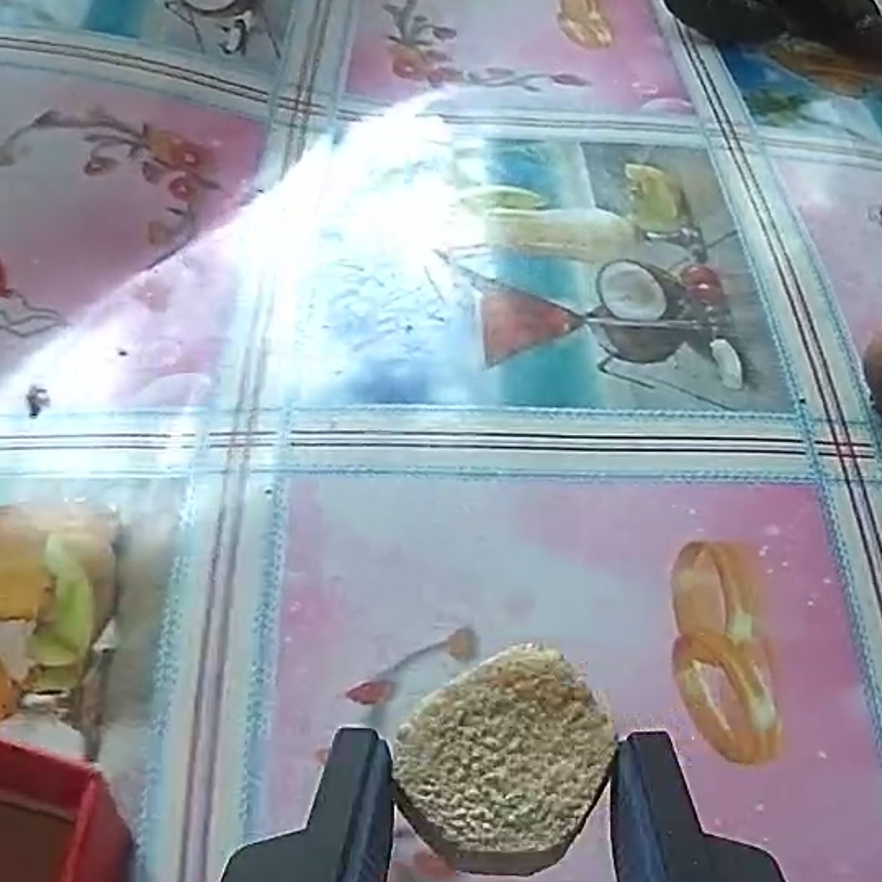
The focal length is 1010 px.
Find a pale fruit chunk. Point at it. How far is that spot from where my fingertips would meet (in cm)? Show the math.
Where the fingertips would meet: at (495, 788), depth ≈ 13.1 cm
Pale fruit chunk: at (504, 760), depth ≈ 11.4 cm
Forward = object depth - fingertip depth = 11.4 - 13.1 = -1.7 cm
Right of the fingertips ≈ 0.1 cm
Down from the fingertips ≈ -0.8 cm
Straight-line distance = √(forward² + right² + down²) = √((-1.7)² + 0.1² + (-0.8)²) = 1.9 cm
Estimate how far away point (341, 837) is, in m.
0.095
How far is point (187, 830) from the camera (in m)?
0.180
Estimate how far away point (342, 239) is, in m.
0.282
